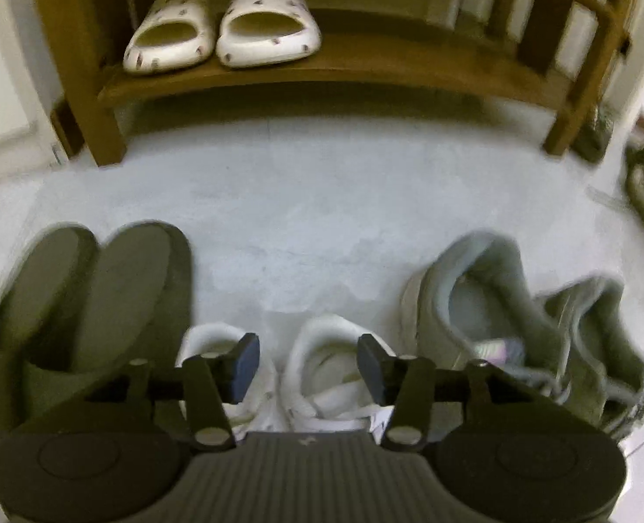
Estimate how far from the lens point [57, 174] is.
roughly 35.3cm
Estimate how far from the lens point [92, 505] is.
roughly 3.1cm
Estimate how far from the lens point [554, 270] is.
roughly 30.7cm
